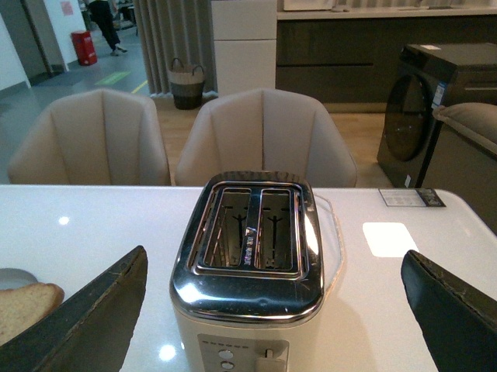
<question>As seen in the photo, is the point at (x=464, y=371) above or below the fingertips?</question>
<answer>below</answer>
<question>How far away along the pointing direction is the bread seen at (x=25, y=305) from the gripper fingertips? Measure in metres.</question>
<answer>0.197 metres</answer>
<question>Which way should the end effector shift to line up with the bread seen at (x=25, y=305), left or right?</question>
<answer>left</answer>
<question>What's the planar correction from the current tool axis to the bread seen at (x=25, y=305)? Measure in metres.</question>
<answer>left: 0.304 metres and down: 0.267 metres</answer>
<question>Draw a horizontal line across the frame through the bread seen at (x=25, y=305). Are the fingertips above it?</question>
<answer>yes</answer>
